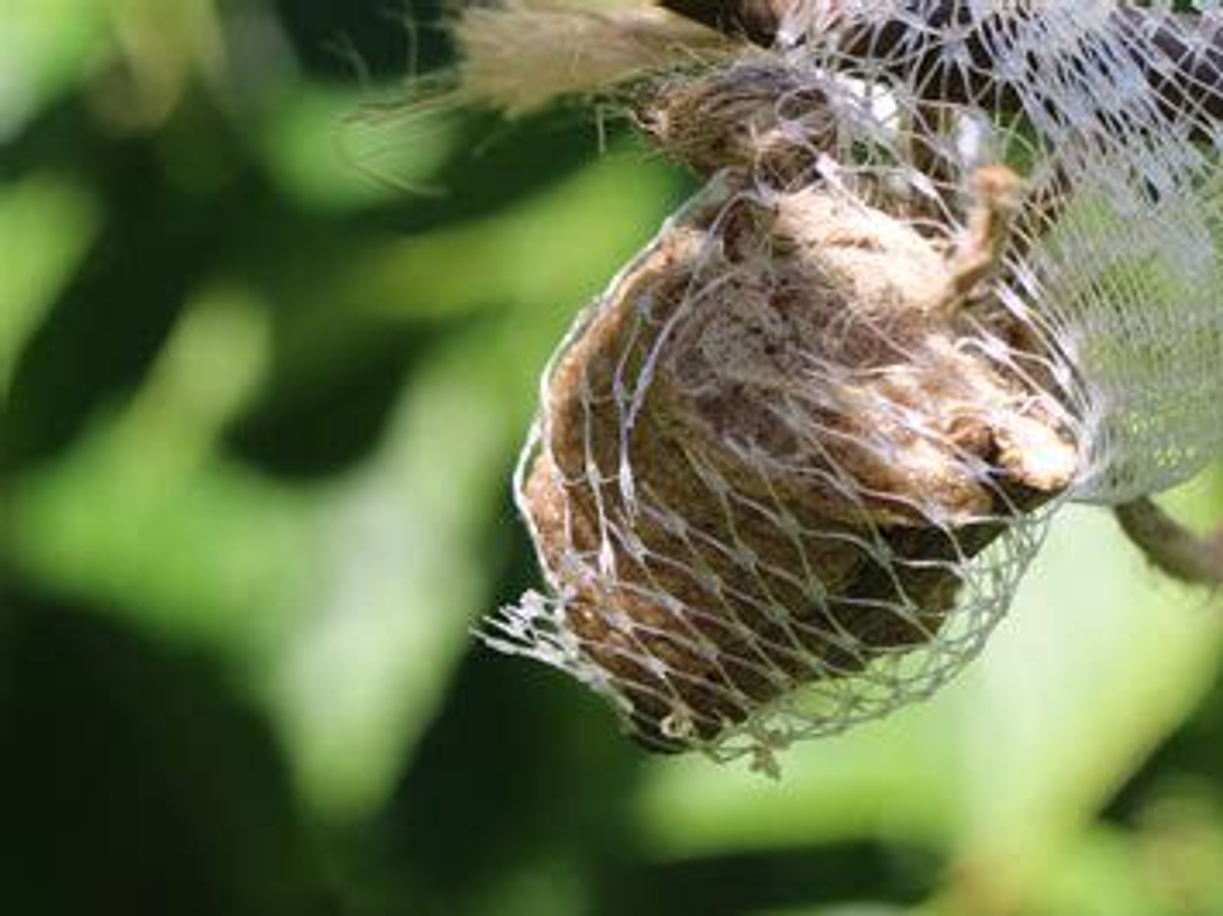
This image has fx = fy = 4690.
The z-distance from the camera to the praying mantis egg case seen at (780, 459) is 209mm.
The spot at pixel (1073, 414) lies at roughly 215mm from the camera.
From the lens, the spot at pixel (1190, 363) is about 223mm away.
